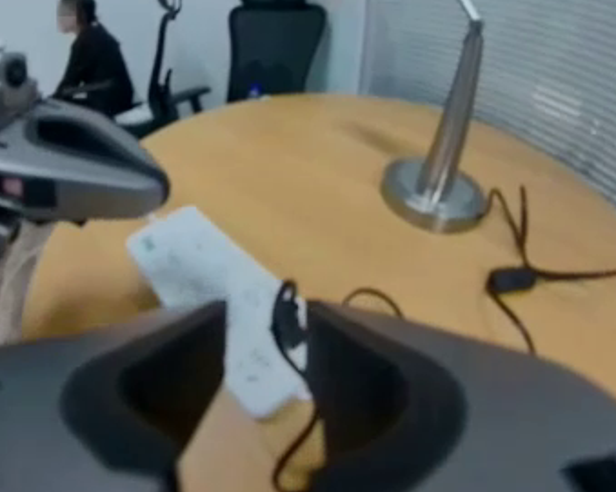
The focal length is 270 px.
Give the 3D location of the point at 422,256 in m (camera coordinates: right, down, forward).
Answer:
(0.134, 0.016, 0.324)

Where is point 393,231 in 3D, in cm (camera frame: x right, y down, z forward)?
(10.9, -1.6, 35.0)

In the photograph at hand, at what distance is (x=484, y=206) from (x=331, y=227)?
0.709 feet

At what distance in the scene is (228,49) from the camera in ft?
5.32

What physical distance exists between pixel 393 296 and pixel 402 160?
0.761ft

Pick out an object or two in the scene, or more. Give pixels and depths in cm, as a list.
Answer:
- seated person (89, 59): 83.5 cm

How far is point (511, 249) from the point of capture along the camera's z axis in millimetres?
343

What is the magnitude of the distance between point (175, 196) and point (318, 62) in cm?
113.6

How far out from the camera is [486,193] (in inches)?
16.91

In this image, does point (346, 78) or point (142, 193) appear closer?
point (142, 193)

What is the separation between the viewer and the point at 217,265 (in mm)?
252

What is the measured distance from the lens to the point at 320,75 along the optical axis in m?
1.15

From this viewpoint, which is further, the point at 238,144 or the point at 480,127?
the point at 480,127

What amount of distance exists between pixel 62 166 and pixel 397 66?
102.7 cm

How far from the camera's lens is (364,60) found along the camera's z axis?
0.90 metres

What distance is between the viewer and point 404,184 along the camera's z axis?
37.3 cm

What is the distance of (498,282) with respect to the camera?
285 millimetres

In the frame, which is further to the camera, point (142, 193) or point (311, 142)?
point (311, 142)
